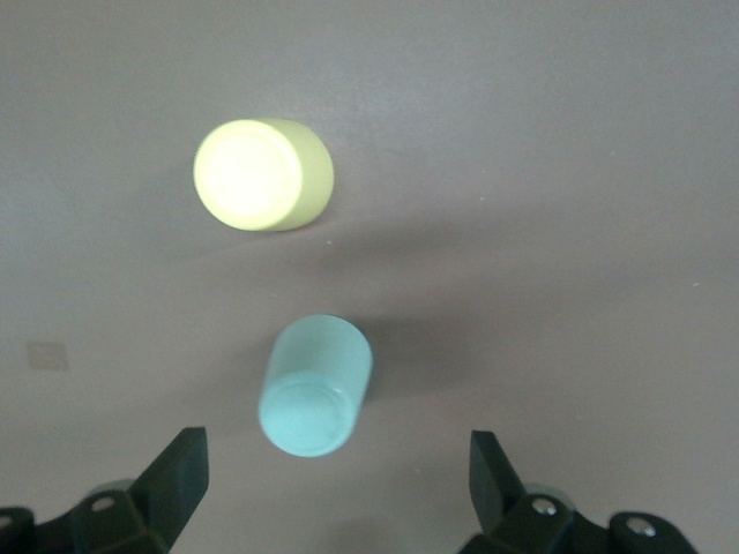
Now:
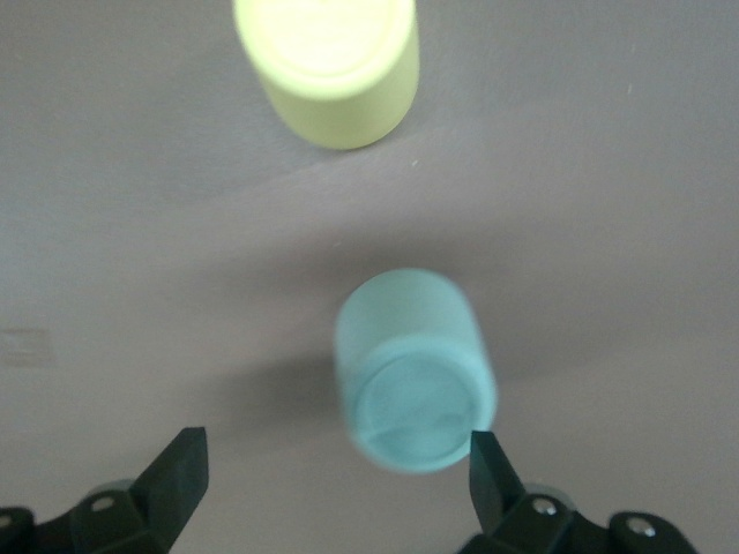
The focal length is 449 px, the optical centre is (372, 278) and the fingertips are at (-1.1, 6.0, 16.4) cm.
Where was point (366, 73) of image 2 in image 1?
[274, 216]
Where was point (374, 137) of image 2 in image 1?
[299, 225]
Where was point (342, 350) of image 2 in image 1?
[270, 372]
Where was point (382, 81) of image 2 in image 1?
[287, 217]
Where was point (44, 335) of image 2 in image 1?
[62, 347]
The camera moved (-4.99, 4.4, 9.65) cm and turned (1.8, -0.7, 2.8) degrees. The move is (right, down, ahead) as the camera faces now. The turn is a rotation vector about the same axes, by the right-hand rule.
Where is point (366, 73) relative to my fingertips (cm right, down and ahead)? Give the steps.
In image 1: (274, 216)
Lens distortion: small
With the camera's turn undone = (274, 216) rotated by (-1.8, 0.7, -2.8) degrees = (278, 235)
Shift in y = 235 − 73 = 162 px
Pixels from centre = 235 − 278 = -43 px
Depth = (focal length × move down − pixels from centre × move ahead) ÷ shift = (449 × 4.4 − (-43) × 9.65) ÷ 162 = (1975.6 − (-414.95)) ÷ 162 = 2390.55 ÷ 162 = 14.8 cm
Right of the camera = (x − centre x) × depth ÷ focal length = (366 − 372) × 14.8 ÷ 449 = -0.2 cm
Down from the camera = (y − centre y) × depth ÷ focal length = (73 − 278) × 14.8 ÷ 449 = -6.8 cm
From the fingertips = (right, down, depth) − fingertips = (-0.2, -6.8, 14.8) − (-1.1, 6.0, 16.4) = (0.9, -12.8, -1.6) cm
Between the fingers? no
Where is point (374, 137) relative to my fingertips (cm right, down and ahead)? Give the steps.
In image 1: (299, 225)
Lens distortion: small
With the camera's turn undone = (299, 225) rotated by (-1.8, 0.7, -2.8) degrees = (303, 243)
Shift in y = 243 − 137 = 106 px
Pixels from centre = 243 − 278 = -35 px
Depth = (focal length × move down − pixels from centre × move ahead) ÷ shift = (449 × 4.4 − (-35) × 9.65) ÷ 106 = (1975.6 − (-337.75)) ÷ 106 = 2313.35 ÷ 106 = 21.8 cm
Right of the camera = (x − centre x) × depth ÷ focal length = (374 − 372) × 21.8 ÷ 449 = 0.1 cm
Down from the camera = (y − centre y) × depth ÷ focal length = (137 − 278) × 21.8 ÷ 449 = -6.8 cm
From the fingertips = (right, down, depth) − fingertips = (0.1, -6.8, 21.8) − (-1.1, 6.0, 16.4) = (1.2, -12.8, 5.4) cm
Between the fingers? no
